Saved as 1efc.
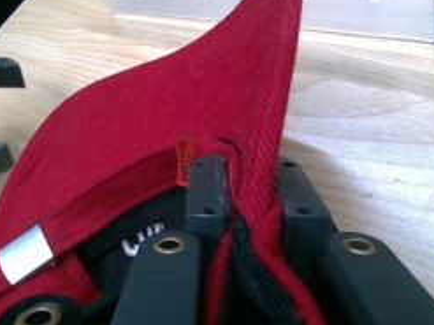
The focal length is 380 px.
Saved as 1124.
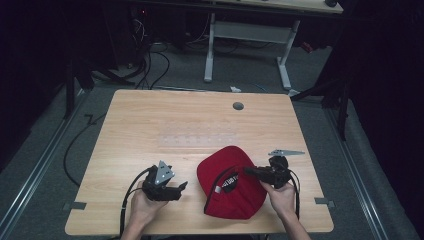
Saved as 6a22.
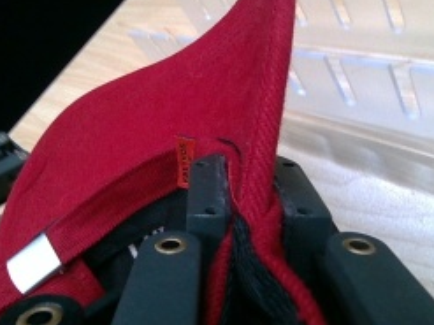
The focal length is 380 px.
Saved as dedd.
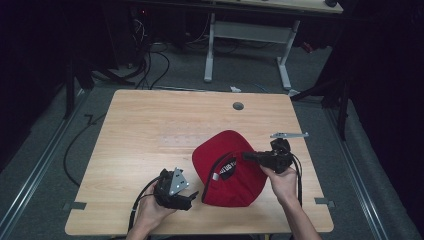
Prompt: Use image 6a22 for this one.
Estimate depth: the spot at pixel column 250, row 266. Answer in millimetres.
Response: Roughly 73 mm

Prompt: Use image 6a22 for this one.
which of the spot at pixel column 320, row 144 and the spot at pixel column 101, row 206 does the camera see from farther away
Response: The spot at pixel column 320, row 144

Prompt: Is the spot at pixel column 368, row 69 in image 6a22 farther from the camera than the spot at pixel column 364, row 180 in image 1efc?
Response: Yes

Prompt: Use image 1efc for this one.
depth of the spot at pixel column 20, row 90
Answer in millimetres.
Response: Roughly 383 mm

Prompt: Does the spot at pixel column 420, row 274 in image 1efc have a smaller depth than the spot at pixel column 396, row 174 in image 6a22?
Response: Yes

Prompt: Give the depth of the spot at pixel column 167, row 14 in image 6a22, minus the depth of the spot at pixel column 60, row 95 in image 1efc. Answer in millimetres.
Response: 152 mm

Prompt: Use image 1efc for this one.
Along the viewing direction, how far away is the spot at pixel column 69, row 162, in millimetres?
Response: Roughly 246 mm

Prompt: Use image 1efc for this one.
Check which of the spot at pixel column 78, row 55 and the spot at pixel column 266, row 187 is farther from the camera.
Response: The spot at pixel column 78, row 55

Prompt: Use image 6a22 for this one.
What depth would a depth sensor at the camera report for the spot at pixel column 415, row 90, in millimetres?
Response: Roughly 195 mm

